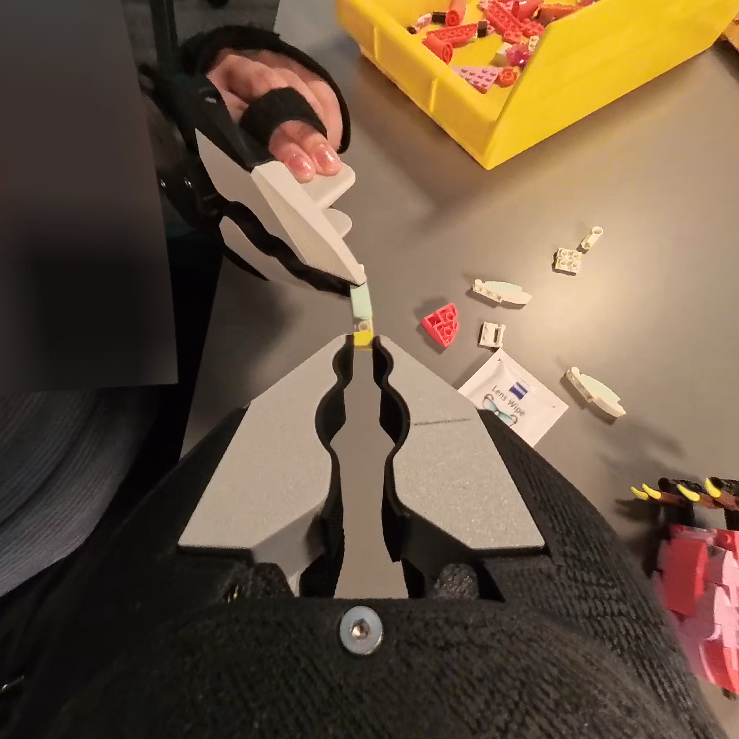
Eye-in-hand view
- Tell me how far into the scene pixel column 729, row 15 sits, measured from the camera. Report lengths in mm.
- 312 millimetres
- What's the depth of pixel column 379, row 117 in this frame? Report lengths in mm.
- 326 millimetres
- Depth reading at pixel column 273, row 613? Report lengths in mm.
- 51 millimetres
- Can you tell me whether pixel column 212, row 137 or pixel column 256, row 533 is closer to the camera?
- pixel column 256, row 533
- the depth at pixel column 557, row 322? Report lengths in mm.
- 254 millimetres
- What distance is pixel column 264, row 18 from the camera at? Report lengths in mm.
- 1508 millimetres
